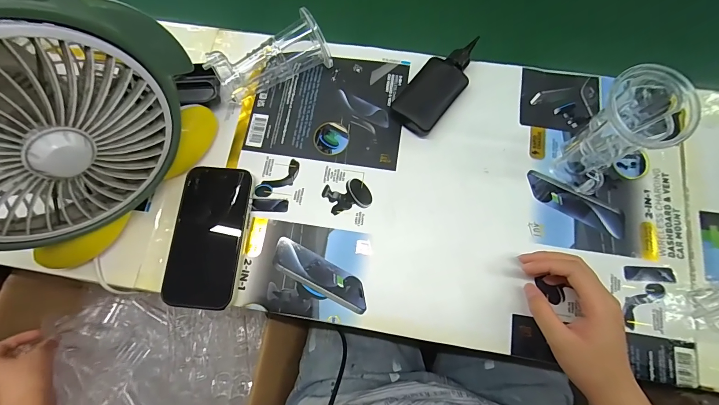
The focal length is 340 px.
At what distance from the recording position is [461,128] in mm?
400

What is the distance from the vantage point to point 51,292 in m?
0.52

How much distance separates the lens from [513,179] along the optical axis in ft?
1.27

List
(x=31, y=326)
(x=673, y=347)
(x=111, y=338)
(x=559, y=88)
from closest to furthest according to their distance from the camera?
(x=673, y=347) < (x=559, y=88) < (x=31, y=326) < (x=111, y=338)

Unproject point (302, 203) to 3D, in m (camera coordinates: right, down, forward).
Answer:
(-0.064, 0.001, 0.382)

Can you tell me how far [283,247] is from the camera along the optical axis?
369 mm

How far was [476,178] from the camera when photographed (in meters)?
0.39

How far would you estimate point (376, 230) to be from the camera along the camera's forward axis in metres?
0.37

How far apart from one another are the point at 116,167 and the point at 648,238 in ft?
1.81

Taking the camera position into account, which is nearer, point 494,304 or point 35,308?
point 494,304

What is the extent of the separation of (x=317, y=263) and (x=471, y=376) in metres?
0.30

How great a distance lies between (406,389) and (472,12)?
1.21 metres

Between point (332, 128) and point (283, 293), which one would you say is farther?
point (332, 128)

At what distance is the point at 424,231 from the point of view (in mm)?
378

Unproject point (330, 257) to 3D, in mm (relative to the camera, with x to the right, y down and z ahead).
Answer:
(-31, 59, 366)

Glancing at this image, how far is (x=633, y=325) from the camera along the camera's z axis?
343mm

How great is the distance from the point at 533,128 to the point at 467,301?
0.22m

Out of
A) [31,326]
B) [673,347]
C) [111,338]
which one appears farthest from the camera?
[111,338]

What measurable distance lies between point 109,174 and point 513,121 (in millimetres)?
436

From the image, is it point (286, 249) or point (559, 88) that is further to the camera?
point (559, 88)

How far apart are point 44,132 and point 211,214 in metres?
0.25

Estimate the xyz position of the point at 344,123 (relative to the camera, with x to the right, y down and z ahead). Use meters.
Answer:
(-0.018, -0.095, 0.407)

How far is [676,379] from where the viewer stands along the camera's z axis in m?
0.33
